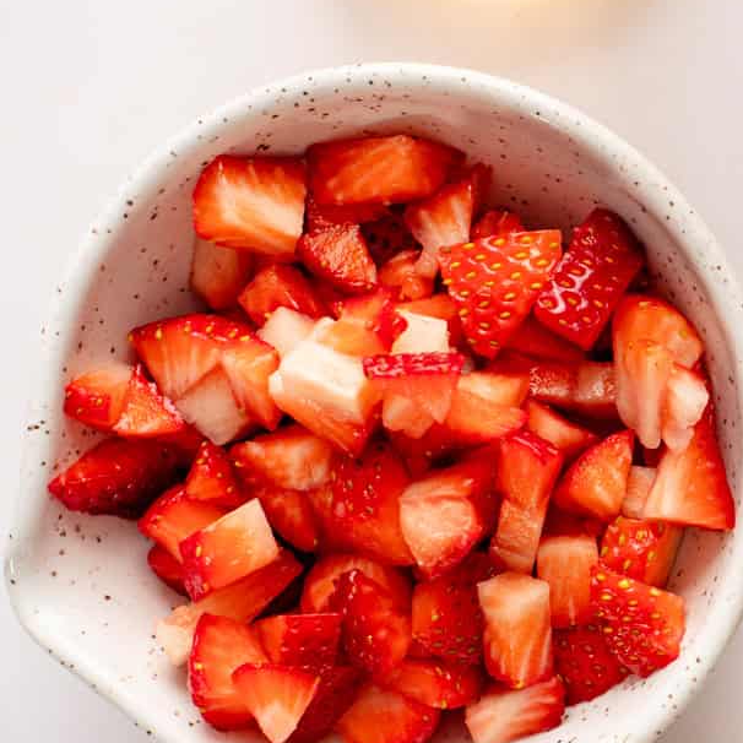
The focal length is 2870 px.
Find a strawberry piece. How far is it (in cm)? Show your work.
Location: (378, 171)
Endpoints: (309, 179), (464, 160)
Size in the image = √((464 - 309)² + (179 - 160)²) = 156 px
True size ≈ 2.2 cm
Distance = focal length · true size / size in the image = 2870 · 2.2 / 156 = 40.5 cm
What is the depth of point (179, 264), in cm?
41.0
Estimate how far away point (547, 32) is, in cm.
43.5
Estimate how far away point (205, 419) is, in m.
0.405
